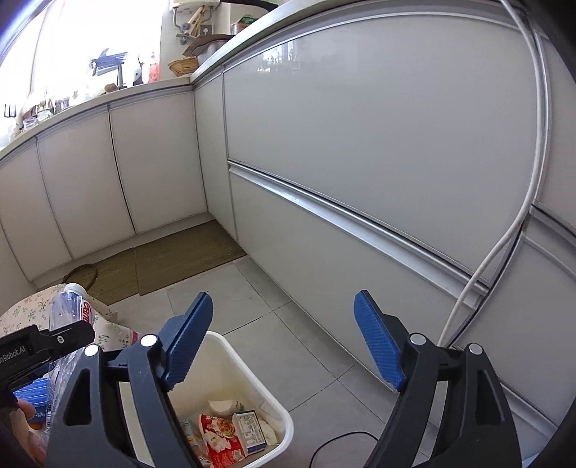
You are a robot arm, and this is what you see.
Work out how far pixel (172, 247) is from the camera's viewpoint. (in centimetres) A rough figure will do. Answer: 98
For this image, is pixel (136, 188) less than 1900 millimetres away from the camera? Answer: Yes
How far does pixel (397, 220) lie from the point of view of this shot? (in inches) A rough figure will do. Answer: 10
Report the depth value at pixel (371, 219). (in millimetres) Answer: 295
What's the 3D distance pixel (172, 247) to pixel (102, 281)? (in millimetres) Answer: 398
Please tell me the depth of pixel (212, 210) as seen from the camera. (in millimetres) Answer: 1043
